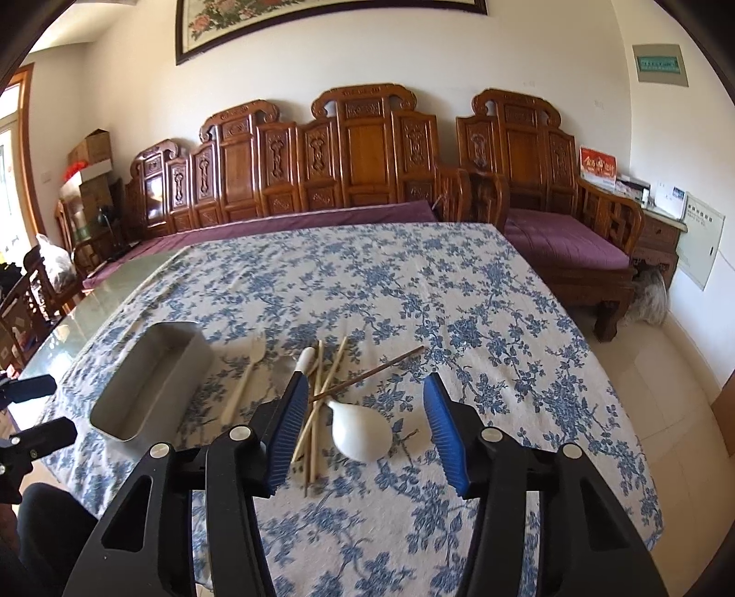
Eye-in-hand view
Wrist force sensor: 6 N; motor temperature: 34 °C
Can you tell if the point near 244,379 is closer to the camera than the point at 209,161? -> yes
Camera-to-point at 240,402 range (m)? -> Roughly 0.304 meters from the viewpoint.
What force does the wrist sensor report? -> 6 N
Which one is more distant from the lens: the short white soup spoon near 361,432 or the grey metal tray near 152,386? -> The grey metal tray lies farther out.
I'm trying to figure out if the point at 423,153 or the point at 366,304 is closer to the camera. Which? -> The point at 366,304 is closer to the camera.
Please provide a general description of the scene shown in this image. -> A table covered with a blue and white floral cloth stands in a room, with a grey rectangular tray, several utensils and some chopsticks resting on it. Behind it are carved wooden seats with purple cushions against a pale wall. Black gripper jaws with blue pads extend into view from the bottom of the image.
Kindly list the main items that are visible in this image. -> Tablecloth, tray, utensils, chopsticks, wooden seats, cardboard boxes, framed picture, gripper jaws
